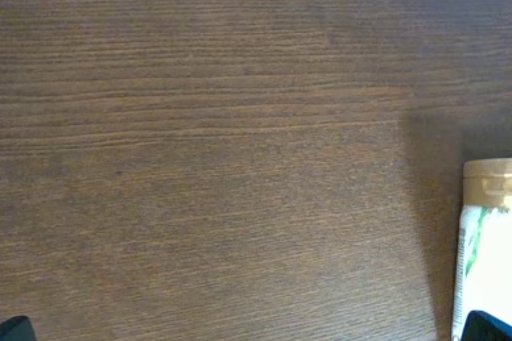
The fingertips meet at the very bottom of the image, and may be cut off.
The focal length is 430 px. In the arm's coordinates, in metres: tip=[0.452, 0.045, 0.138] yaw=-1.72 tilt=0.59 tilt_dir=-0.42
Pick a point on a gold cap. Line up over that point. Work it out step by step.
Gold cap: pixel (510, 183)
Going straight down, the gripper lands at: (201, 273)
Error right in the image ≈ 0.165 m
Error up in the image ≈ 0.052 m
Image right, in the arm's axes = (cos(yaw), sin(yaw)) = (cos(-1.72), sin(-1.72)) = (-0.149, -0.989)
Image up, in the arm's axes = (-sin(yaw), cos(yaw)) = (0.989, -0.149)
Move = error right · image right + error up · image up = 0.165 · (-0.149, -0.989) + 0.052 · (0.989, -0.149) = (0.027, -0.171) m
Goal = tip + move = (0.452, 0.045) + (0.027, -0.171) = (0.479, -0.126) m
Length of the move = √(0.027² + (-0.171)²) = 0.173 m
Lined up before the move (within 0.02 m)? 0.173 ≥ 0.02, so no
